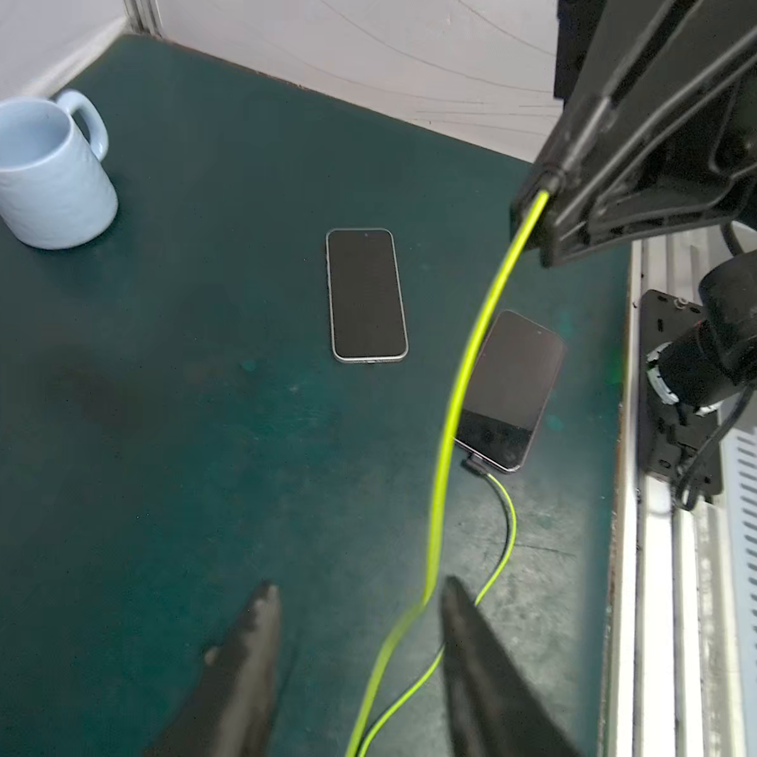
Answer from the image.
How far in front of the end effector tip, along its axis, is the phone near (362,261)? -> 0.381 metres
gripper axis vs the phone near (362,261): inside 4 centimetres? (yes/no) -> yes
